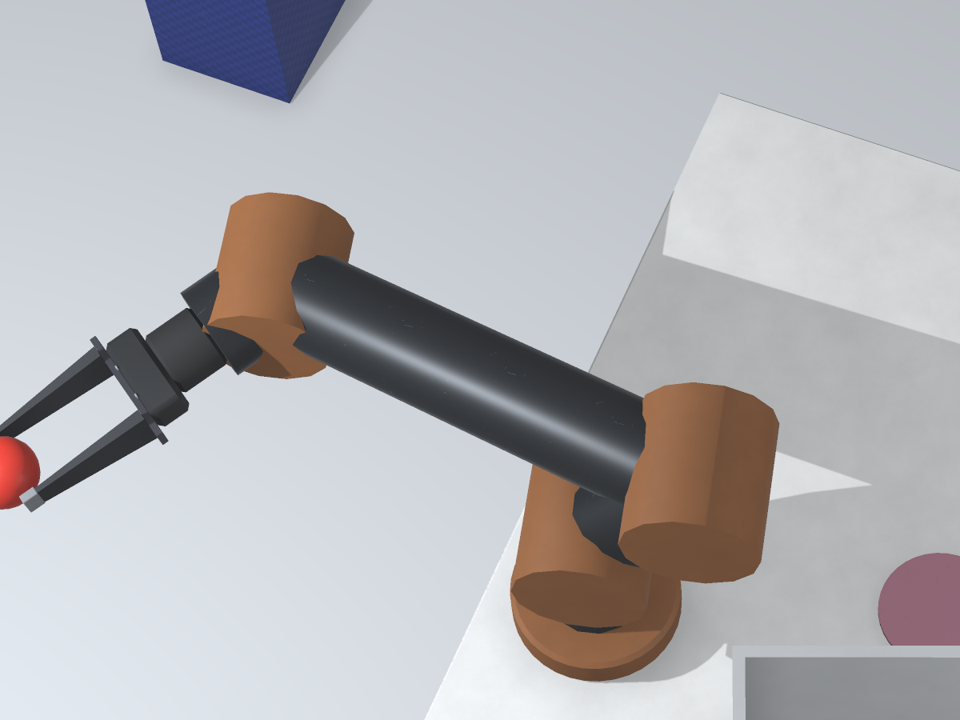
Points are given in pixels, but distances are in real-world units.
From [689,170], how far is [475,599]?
74.6cm

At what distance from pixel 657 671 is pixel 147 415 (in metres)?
0.472

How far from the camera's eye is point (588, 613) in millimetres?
2538

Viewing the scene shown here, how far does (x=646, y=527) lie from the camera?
2.375 metres

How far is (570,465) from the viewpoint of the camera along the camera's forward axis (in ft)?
8.049

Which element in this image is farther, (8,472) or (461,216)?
(461,216)

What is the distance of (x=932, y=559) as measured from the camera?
266.2 cm

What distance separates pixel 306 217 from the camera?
8.623 ft

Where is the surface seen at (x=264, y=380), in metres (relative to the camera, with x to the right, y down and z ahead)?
(-0.243, 0.023, 3.585)

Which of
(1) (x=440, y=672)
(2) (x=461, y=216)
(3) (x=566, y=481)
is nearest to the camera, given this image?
(3) (x=566, y=481)

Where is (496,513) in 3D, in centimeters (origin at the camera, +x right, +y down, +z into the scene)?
(1.8, 16.8, 348.6)

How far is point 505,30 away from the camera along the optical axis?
148.88 inches

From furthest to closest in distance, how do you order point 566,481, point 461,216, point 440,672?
point 461,216, point 440,672, point 566,481

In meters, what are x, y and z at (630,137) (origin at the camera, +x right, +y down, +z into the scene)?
(0.176, -0.259, 3.699)

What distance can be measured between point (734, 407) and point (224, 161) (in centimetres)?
143.6

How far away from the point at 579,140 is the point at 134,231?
0.528 meters

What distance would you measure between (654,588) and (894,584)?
20.2 centimetres

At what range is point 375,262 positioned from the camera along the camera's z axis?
3.646 m

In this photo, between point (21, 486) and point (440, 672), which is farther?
point (440, 672)

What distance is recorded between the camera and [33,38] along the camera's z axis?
382.8cm

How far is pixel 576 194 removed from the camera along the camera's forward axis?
144.41 inches

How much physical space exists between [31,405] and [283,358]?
0.700 ft
